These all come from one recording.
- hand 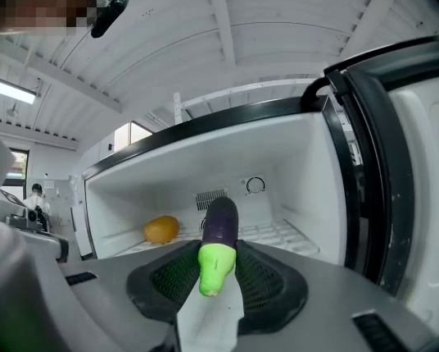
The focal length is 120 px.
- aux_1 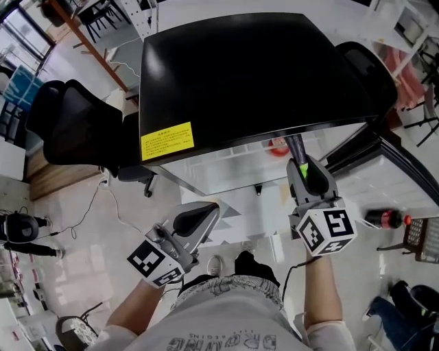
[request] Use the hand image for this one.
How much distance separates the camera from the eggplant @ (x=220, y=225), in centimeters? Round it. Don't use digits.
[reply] Eleven centimetres
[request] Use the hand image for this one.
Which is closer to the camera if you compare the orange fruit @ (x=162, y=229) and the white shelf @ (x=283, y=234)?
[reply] The white shelf
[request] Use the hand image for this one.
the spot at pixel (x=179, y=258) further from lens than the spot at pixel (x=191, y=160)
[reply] No
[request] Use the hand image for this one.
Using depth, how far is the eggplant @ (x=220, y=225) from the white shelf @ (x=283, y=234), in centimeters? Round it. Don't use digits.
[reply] Sixteen centimetres
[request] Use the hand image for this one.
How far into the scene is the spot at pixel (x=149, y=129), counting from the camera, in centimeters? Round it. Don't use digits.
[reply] Five hundred ten centimetres
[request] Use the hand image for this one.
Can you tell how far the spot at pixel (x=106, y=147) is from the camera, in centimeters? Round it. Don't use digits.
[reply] Two hundred eighty-five centimetres
